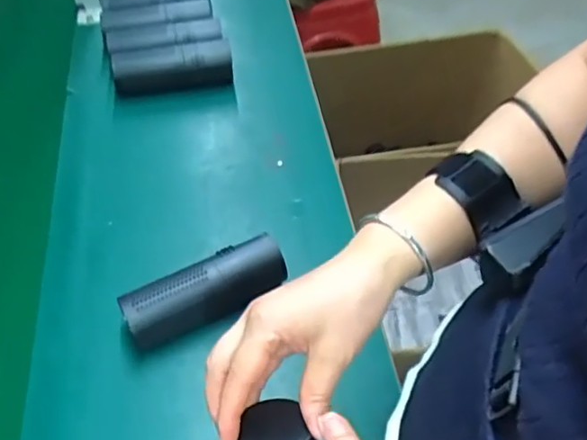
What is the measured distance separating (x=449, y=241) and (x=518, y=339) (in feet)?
0.26

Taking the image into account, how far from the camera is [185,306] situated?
536 millimetres

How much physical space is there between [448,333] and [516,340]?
6.32 inches

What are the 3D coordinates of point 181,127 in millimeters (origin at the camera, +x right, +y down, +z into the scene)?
(-153, -127, 782)

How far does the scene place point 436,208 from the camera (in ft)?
1.19

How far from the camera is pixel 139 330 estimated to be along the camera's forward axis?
527 millimetres

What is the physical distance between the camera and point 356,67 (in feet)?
4.55

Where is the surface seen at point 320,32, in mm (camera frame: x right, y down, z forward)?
(69, -499, 1564)

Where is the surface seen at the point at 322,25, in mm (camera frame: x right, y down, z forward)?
(76, -520, 1570)

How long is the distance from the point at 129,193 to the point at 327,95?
2.350ft

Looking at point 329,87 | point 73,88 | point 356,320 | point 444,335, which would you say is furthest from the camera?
point 329,87

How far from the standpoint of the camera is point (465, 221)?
36.4 centimetres

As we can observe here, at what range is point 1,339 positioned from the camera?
1.58 m

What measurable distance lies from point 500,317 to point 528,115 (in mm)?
132

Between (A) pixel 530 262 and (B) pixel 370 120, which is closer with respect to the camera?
(A) pixel 530 262

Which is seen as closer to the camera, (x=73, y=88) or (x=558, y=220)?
(x=558, y=220)

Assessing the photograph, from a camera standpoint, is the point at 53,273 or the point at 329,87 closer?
the point at 53,273

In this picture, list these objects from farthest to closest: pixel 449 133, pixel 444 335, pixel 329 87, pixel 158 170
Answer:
pixel 449 133 > pixel 329 87 > pixel 158 170 > pixel 444 335

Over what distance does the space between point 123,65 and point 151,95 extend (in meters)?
0.06

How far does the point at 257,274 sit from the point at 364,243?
20.6 centimetres

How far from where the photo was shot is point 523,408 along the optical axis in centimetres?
27.5

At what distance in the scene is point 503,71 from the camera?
1580mm

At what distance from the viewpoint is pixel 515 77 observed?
1.61m
